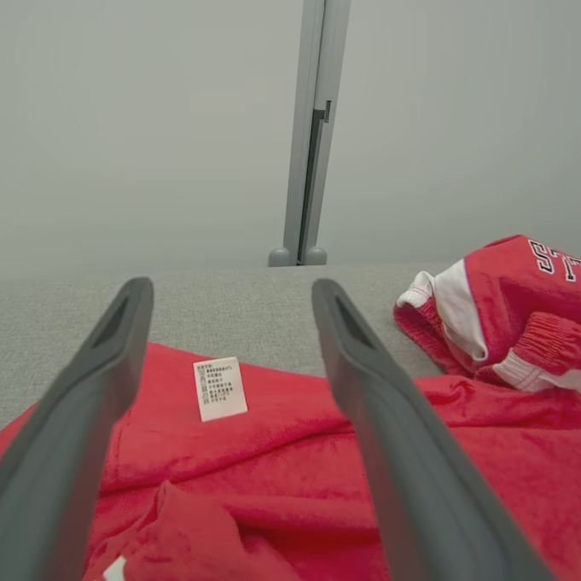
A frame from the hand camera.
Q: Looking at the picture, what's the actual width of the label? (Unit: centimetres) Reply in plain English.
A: About 2.5 cm across.
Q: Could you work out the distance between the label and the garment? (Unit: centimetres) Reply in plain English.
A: Roughly 14.6 cm in a straight line.
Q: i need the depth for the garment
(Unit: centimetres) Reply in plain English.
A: Roughly 19.0 cm from the viewpoint.
